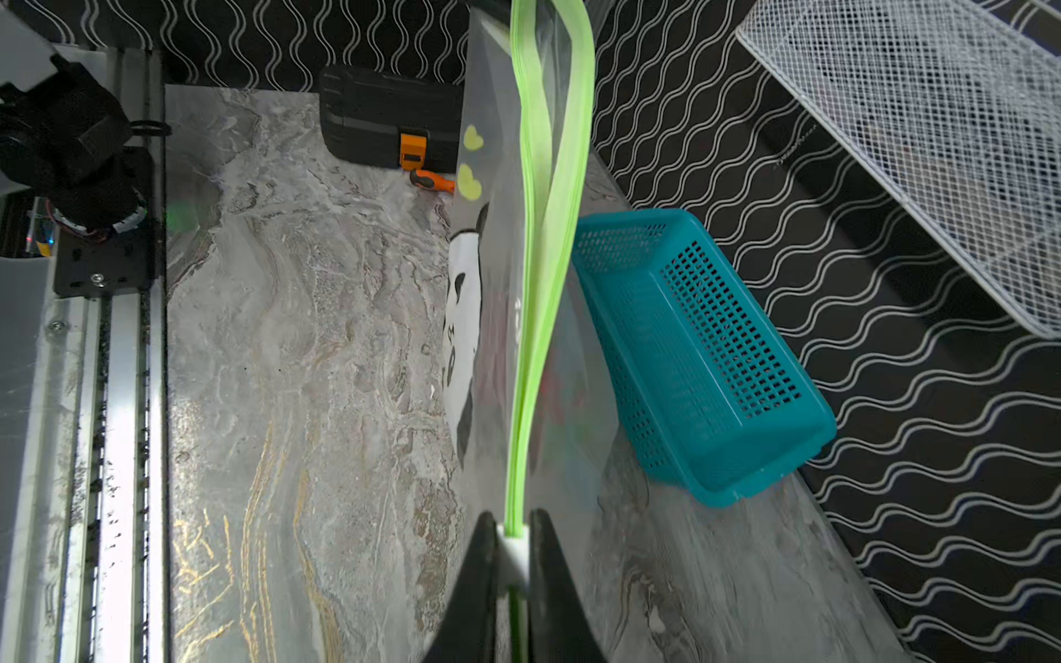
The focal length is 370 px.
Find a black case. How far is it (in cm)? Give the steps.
Location: (377, 106)
Edge pixels: (381, 166), (394, 76)
Apparent size = √((394 - 381)² + (166 - 76)²) = 91 px
Actual size ≈ 13.8 cm
Depth = focal length · actual size / apparent size = 370 · 13.8 / 91 = 56.1 cm
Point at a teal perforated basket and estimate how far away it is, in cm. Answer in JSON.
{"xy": [724, 410], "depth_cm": 55.6}
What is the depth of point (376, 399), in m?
0.41
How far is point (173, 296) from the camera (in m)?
0.39
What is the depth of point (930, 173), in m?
0.32
